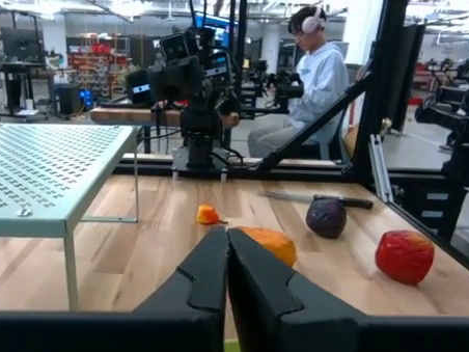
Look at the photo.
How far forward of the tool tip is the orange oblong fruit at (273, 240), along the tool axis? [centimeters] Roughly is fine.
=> I'd say 27 cm.
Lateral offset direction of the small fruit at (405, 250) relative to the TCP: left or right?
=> Right, I think.
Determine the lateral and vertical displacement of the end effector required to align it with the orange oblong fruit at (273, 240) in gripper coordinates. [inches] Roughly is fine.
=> You'd move 3 in to the right and 6 in down.
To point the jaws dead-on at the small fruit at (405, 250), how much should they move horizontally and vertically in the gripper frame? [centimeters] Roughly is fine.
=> Aligning the claw with the small fruit at (405, 250) in gripper coordinates takes 24 cm to the right and 15 cm down.
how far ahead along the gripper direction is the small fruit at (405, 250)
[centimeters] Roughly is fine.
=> Approximately 25 cm.
